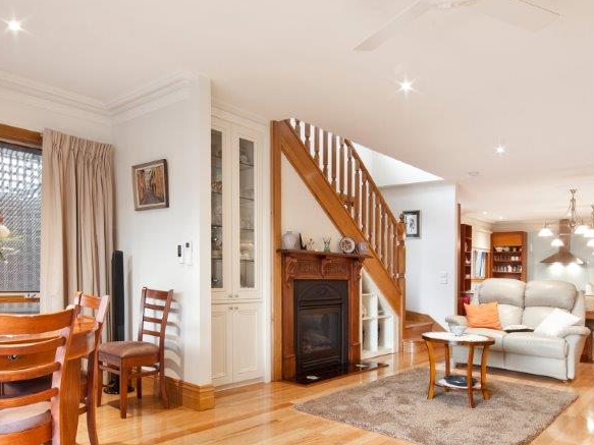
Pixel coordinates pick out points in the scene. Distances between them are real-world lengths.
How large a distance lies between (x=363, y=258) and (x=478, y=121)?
6.59 ft

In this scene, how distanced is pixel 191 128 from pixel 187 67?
0.46 meters

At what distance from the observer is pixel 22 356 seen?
2.11 m

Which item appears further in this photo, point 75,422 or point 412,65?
point 412,65

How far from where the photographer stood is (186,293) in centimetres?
400

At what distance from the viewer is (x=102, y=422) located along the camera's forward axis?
11.4 feet

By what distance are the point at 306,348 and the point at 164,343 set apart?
1670mm

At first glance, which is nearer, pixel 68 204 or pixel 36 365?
pixel 36 365

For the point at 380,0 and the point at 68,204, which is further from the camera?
the point at 68,204

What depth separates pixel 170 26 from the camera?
3.24m

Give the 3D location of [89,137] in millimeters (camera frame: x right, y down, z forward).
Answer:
(-1967, -775, 4816)

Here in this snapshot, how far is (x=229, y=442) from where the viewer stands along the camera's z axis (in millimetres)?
3012

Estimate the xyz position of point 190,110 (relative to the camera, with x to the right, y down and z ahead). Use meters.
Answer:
(-0.85, -0.88, 4.05)

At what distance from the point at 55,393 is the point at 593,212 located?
314 inches

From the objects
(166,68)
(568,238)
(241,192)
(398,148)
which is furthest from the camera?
(568,238)

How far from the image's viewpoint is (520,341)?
4.93 metres

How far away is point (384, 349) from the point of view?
6.34m

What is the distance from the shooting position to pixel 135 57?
12.2 feet

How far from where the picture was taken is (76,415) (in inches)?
98.5

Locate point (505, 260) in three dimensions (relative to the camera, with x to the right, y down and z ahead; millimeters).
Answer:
(5240, 969, 11435)

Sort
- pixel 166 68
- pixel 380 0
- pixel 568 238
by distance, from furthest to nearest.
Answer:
pixel 568 238 → pixel 166 68 → pixel 380 0

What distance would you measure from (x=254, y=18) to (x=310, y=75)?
0.87 m

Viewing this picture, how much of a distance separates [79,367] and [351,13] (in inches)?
101
